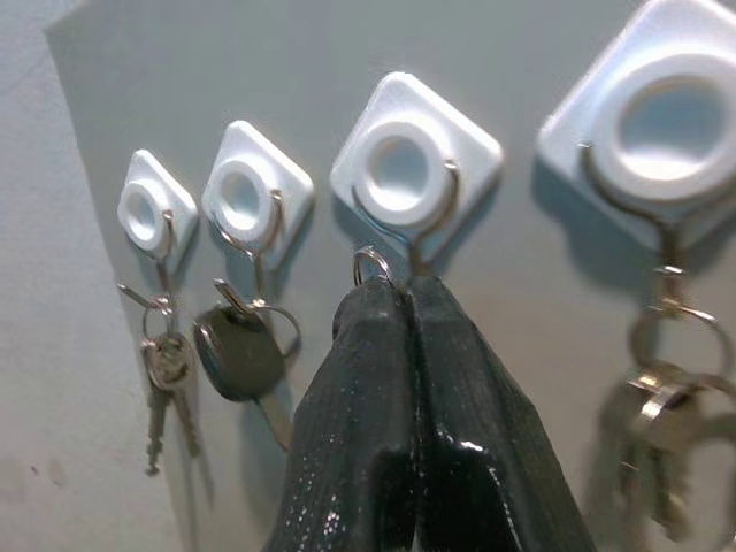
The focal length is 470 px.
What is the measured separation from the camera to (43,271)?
11.57 inches

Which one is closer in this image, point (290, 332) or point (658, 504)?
point (658, 504)

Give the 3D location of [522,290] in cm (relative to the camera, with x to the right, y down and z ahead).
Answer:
(4.0, 0.5, 12.2)

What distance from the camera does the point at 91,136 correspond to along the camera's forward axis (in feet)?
0.709

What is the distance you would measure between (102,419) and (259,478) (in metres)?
0.150

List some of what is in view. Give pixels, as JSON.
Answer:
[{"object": "key ring", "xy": [370, 261]}]

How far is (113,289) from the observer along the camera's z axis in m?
0.245

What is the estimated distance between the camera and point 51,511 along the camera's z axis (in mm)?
387

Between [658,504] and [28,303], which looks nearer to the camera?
[658,504]

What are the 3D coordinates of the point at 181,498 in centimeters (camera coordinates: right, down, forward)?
(-10.2, 12.6, 25.5)

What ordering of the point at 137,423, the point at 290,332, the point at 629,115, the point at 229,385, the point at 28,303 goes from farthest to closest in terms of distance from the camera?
the point at 28,303
the point at 137,423
the point at 290,332
the point at 229,385
the point at 629,115

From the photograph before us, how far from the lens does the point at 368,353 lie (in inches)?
2.69

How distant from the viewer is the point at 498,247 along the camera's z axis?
0.123 m

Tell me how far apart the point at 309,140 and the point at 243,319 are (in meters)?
0.060

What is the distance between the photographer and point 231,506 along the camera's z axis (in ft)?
0.737

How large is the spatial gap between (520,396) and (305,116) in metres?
0.111

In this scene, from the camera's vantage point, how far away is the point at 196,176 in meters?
0.178

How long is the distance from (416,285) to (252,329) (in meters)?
0.076
